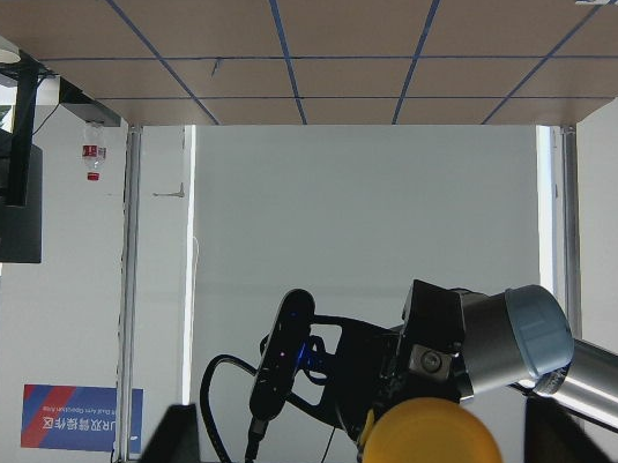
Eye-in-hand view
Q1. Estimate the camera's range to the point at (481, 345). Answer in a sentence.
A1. The range from the camera to the point at (481, 345) is 0.44 m.

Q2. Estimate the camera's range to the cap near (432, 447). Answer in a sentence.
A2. The range from the camera to the cap near (432, 447) is 0.18 m.

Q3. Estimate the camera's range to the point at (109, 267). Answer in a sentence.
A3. The range from the camera to the point at (109, 267) is 2.61 m.

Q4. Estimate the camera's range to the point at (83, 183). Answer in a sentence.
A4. The range from the camera to the point at (83, 183) is 2.65 m.

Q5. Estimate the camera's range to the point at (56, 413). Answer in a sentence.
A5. The range from the camera to the point at (56, 413) is 2.59 m.

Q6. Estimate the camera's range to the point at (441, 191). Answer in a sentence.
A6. The range from the camera to the point at (441, 191) is 2.51 m.

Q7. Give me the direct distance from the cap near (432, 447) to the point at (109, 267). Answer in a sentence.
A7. The estimated distance from the point at (109, 267) to the cap near (432, 447) is 2.63 m.

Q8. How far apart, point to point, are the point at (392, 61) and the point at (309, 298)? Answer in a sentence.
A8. In the real scene, the point at (392, 61) and the point at (309, 298) are separated by 0.76 m, point to point.

